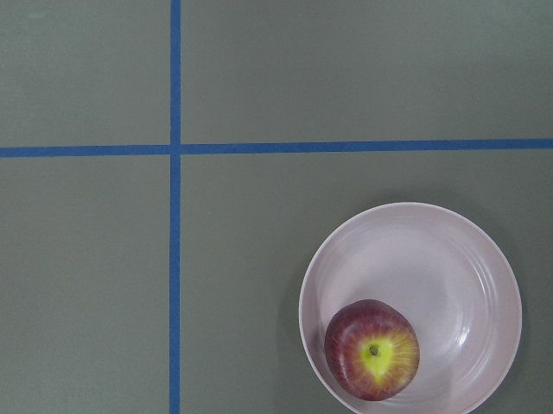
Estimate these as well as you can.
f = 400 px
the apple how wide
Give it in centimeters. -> 7.8 centimeters
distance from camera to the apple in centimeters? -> 32.9 centimeters
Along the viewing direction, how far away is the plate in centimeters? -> 39.6 centimeters
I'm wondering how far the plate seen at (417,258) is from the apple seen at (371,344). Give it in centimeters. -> 11.0 centimeters
